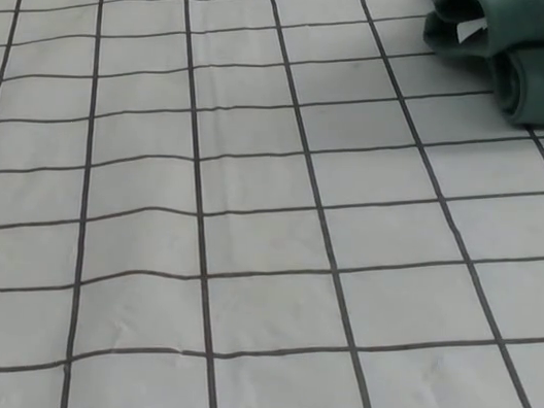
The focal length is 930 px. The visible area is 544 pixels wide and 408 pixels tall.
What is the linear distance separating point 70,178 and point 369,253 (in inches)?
5.05

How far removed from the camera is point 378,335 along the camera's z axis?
0.31 m

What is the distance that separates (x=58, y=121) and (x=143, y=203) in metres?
0.08

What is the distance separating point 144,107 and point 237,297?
138mm

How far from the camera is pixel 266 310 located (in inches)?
12.53

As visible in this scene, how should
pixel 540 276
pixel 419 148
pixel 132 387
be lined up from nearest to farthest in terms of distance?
pixel 132 387 < pixel 540 276 < pixel 419 148

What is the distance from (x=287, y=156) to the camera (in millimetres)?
394

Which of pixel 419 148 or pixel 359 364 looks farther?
pixel 419 148

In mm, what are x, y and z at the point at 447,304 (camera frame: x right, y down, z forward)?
(59, 34, 322)

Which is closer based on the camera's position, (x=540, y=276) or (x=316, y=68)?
(x=540, y=276)

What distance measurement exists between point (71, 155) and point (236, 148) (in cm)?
7.1

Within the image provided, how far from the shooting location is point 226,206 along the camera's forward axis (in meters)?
0.37

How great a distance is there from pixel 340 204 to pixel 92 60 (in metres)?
0.17

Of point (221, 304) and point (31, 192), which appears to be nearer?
point (221, 304)

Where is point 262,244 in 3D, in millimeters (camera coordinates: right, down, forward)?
(-4, 15, 347)

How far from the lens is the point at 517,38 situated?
392mm

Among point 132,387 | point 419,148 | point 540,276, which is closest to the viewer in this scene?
point 132,387

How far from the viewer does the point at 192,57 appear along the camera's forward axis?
0.47m

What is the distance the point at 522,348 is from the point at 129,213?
15.3cm

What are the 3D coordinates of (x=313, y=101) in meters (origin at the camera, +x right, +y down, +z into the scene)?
(0.018, -0.046, 0.430)

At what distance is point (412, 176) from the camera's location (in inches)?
15.04

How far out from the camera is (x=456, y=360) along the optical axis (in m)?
0.30

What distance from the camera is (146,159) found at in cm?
39.3
